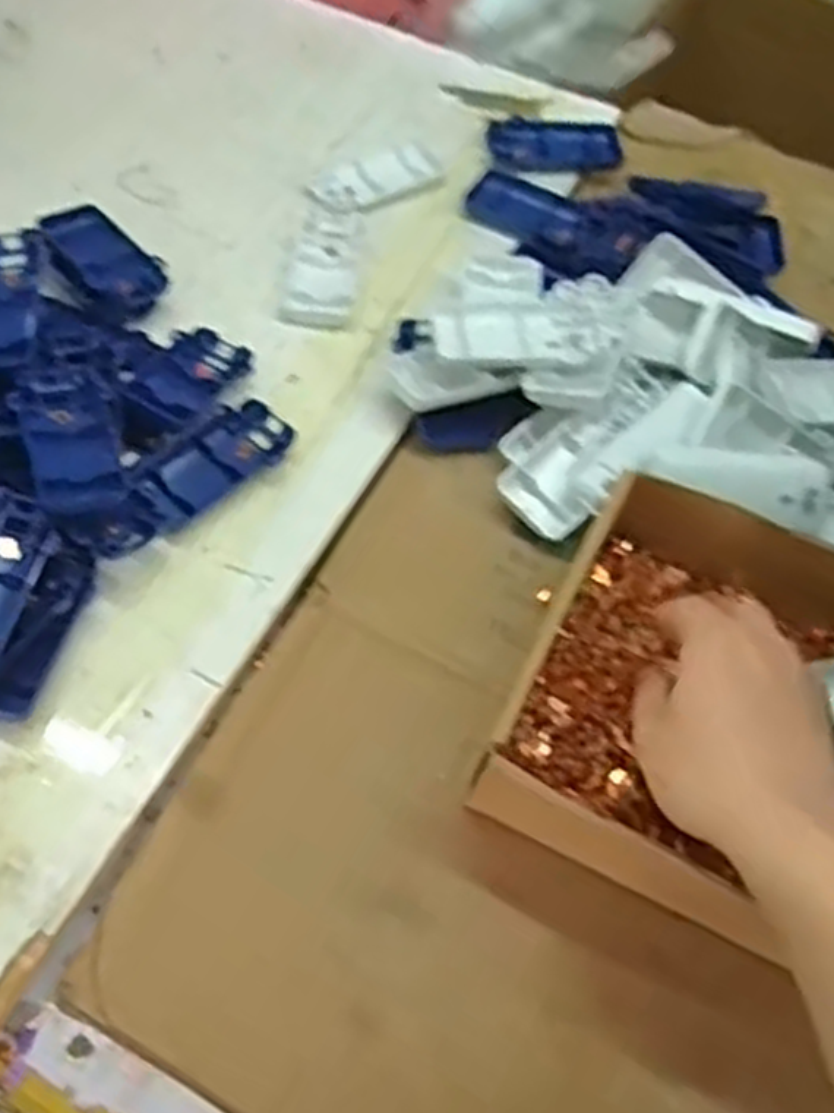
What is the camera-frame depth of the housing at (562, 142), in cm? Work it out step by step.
Edges: (487, 145), (622, 149)
Real size across the view ≈ 9.8 cm
Size in the image = √((622 − 487)² + (149 − 145)²) = 135 px
Focal length ≈ 1110 px
Depth = focal length × real size ÷ size in the image = 1110 × 9.8 ÷ 135 = 80.6 cm
